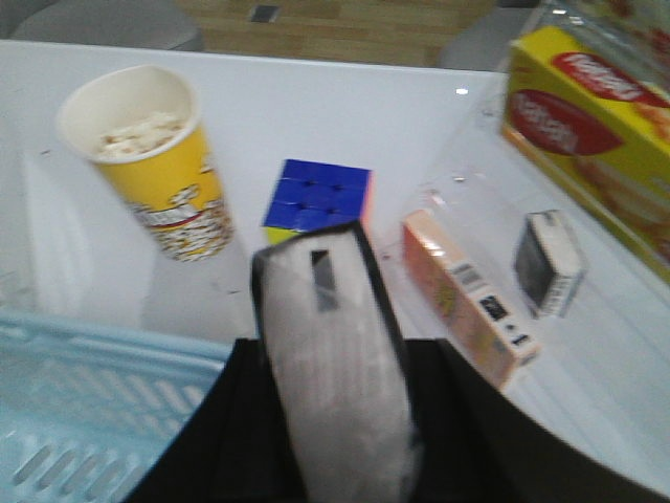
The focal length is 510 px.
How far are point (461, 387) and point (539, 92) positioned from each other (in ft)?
1.08

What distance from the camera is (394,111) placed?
0.68 metres

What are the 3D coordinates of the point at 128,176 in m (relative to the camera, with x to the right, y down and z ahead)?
(-0.165, -0.051, 0.420)

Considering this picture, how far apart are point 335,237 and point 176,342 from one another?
0.735 feet

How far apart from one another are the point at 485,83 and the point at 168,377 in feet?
1.89

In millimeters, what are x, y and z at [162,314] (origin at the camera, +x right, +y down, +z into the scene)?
(-171, 77, 525)

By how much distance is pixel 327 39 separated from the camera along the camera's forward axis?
7.056ft

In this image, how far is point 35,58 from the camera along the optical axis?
79.4cm

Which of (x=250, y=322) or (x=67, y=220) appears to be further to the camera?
(x=67, y=220)

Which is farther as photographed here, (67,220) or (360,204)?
(67,220)

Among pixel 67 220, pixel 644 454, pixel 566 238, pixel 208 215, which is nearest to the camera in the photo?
pixel 566 238

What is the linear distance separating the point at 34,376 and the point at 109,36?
3.613 feet

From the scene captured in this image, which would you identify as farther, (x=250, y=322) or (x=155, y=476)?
(x=250, y=322)

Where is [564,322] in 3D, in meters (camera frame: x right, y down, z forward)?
(0.221, 0.078, 0.492)

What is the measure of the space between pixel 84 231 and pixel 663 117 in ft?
1.85

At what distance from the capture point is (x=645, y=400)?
44.8 centimetres

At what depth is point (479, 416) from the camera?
8.6cm

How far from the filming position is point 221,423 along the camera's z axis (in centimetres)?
9.0

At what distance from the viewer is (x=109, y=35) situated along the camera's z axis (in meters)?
1.24

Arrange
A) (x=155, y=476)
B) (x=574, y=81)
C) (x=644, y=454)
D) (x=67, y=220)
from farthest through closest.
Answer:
(x=67, y=220), (x=644, y=454), (x=574, y=81), (x=155, y=476)

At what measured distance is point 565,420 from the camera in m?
0.44

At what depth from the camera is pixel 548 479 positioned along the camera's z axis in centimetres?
7.2

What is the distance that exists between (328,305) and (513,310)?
348 millimetres
